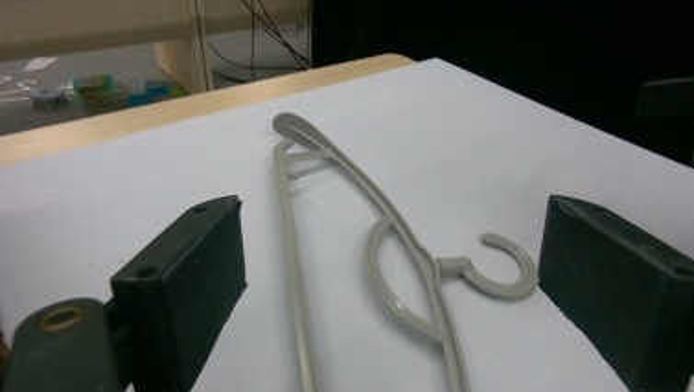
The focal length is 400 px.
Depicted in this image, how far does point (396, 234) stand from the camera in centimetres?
33.1

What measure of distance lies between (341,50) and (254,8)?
427mm

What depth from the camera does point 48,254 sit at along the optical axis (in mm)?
287

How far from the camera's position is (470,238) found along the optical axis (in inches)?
13.15

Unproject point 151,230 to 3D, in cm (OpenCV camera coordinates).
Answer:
(-15.0, 2.7, 31.2)

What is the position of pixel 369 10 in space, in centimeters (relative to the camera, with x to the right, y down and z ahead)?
(7.8, -64.5, 137.2)

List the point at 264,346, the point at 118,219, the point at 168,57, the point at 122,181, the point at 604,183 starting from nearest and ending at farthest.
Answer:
the point at 264,346, the point at 118,219, the point at 122,181, the point at 604,183, the point at 168,57

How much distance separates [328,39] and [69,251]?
1.396 metres

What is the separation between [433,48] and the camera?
125.5 cm

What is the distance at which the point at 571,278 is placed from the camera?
8.5 centimetres

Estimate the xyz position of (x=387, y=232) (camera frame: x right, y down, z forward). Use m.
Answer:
(0.034, 0.030, 0.331)

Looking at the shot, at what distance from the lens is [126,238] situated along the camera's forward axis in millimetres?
305

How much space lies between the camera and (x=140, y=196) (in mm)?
342

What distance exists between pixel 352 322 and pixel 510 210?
19.5 centimetres

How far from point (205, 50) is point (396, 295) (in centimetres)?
162.8

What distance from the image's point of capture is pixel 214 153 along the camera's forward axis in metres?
0.399

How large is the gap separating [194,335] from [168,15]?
1.687m

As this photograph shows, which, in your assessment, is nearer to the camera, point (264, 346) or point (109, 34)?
point (264, 346)

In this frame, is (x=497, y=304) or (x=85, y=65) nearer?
(x=497, y=304)

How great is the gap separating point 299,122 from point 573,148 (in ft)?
1.075

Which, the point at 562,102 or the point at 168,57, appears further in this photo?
the point at 168,57

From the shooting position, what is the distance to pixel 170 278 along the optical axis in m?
0.067

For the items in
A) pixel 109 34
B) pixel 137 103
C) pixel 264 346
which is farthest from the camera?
pixel 137 103
